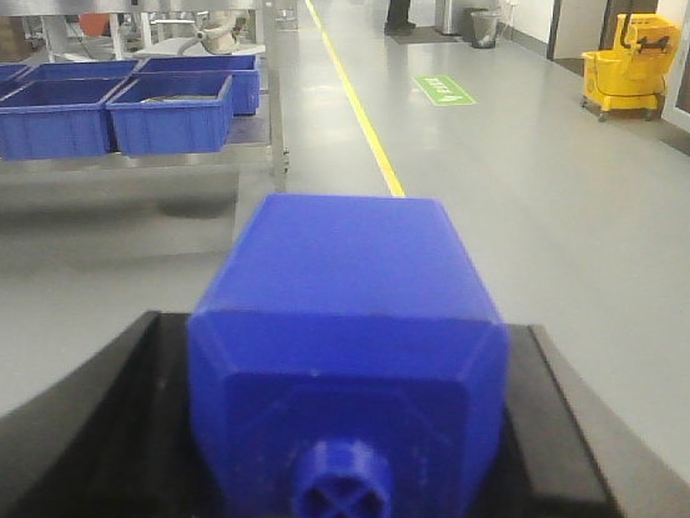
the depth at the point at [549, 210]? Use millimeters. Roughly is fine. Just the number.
2468
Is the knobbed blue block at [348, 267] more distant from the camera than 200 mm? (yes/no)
no
